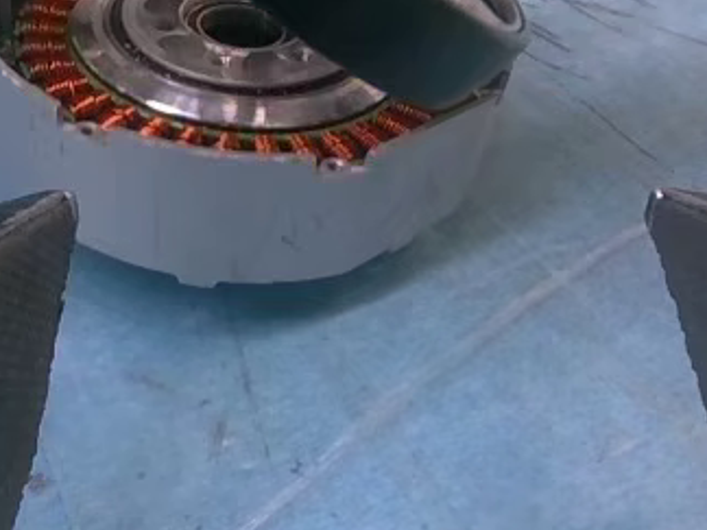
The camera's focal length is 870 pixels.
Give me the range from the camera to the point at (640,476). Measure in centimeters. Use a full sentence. In camera coordinates, the point at (640,476) has a depth of 12.8 centimeters.
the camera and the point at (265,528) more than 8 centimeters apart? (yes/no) yes
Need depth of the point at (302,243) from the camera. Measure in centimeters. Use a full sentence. In camera coordinates, the point at (302,243) has a depth of 13.3 centimeters.
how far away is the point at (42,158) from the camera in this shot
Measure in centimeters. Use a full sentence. Seen from the camera, the point at (42,158) lies at a depth of 12.7 centimeters.
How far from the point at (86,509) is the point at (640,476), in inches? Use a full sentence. The estimated distance from the point at (86,509) to the point at (640,476) is 3.0 inches.
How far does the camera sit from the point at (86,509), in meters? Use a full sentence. The depth of the point at (86,509) is 0.116 meters.
